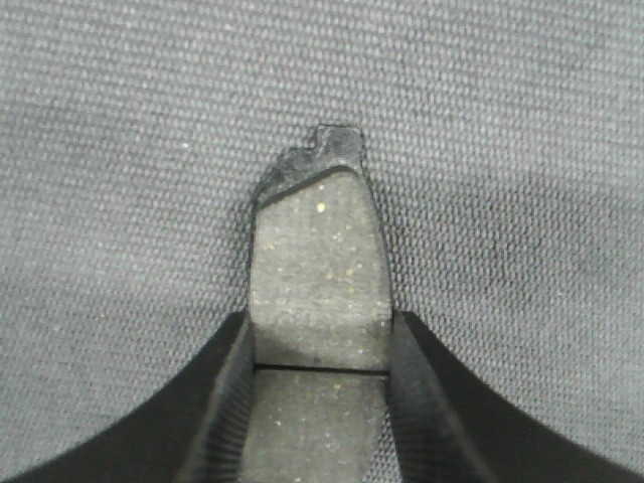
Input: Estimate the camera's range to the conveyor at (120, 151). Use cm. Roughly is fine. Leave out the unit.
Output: 12
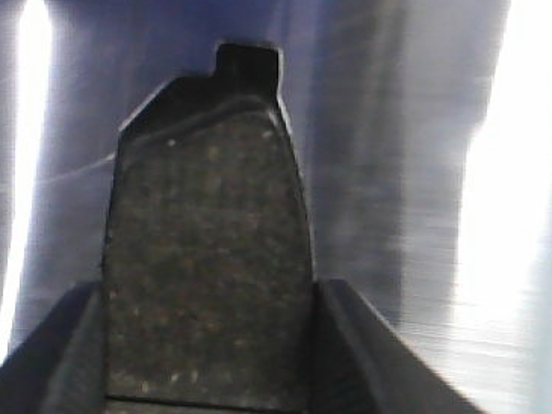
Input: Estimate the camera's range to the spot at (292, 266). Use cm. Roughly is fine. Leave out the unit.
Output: 12
